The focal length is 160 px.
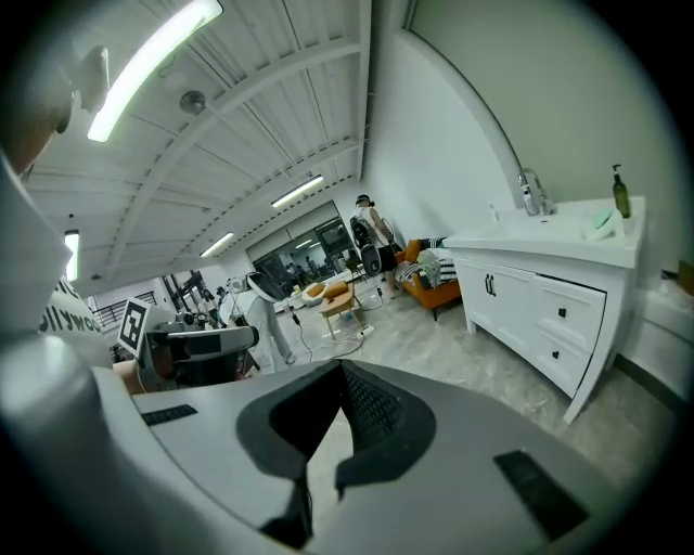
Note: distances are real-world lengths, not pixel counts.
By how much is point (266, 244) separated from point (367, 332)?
394.6 cm

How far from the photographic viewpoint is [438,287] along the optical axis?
1396 millimetres

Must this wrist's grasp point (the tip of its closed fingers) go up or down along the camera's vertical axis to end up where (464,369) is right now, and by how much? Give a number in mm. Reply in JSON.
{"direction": "down", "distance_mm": 546}

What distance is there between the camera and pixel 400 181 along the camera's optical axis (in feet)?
7.152

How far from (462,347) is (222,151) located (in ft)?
10.739

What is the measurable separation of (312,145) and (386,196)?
170.1cm

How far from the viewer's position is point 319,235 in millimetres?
4411

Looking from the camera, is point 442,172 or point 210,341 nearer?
point 210,341

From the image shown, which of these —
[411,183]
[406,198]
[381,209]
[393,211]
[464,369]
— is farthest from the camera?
[381,209]

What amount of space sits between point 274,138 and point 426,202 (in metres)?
2.219

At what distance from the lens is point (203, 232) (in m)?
2.979

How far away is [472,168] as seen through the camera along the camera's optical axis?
89.8 centimetres

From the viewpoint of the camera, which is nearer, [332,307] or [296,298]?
[332,307]

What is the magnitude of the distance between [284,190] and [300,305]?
9.980 ft

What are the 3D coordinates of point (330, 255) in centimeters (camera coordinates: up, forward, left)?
(67.4, 449.6, 38.8)

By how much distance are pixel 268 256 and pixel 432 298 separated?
14.332 ft

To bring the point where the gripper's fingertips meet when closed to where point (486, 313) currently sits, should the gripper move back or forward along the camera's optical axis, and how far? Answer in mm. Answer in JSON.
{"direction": "forward", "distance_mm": 726}

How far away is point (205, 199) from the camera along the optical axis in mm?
2129

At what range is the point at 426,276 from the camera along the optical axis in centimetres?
138.2

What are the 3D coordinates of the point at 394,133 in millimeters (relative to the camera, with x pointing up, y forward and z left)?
(1819, 1597, -624)

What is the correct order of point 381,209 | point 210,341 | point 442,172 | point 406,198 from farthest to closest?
point 381,209 > point 406,198 > point 442,172 > point 210,341

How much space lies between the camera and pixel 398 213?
9.570 feet

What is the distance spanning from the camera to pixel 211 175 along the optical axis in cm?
172.8

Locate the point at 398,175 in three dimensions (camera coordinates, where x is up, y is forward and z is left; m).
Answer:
(1.554, 2.127, -0.807)

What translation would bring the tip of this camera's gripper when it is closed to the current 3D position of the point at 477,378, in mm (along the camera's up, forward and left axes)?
(-561, 645, -832)

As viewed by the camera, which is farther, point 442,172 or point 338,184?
point 338,184

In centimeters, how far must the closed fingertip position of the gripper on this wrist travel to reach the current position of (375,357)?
150.4
